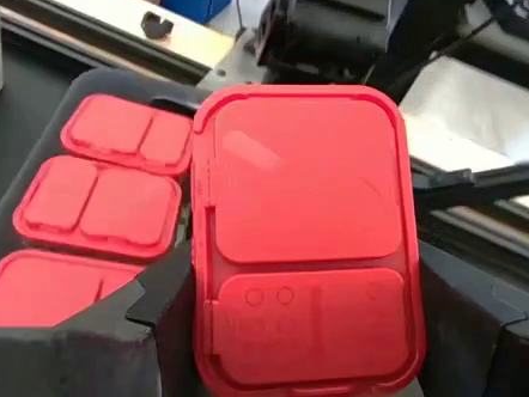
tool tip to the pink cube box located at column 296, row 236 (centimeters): 3
